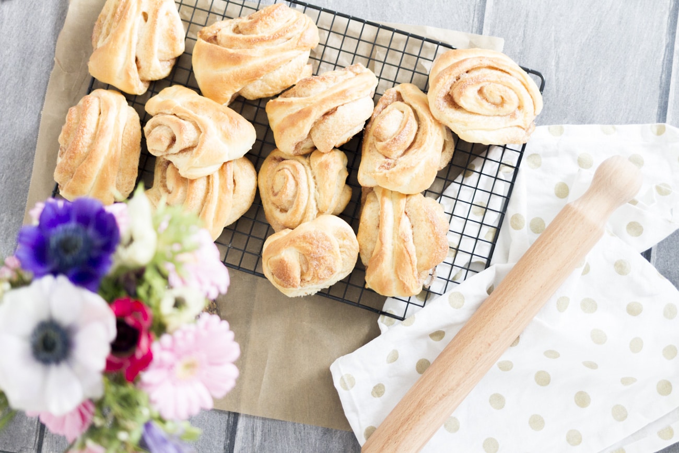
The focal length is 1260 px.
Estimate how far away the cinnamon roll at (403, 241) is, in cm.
118.7
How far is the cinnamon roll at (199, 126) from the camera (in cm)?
117.7
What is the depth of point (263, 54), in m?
1.194
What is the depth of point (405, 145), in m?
1.189
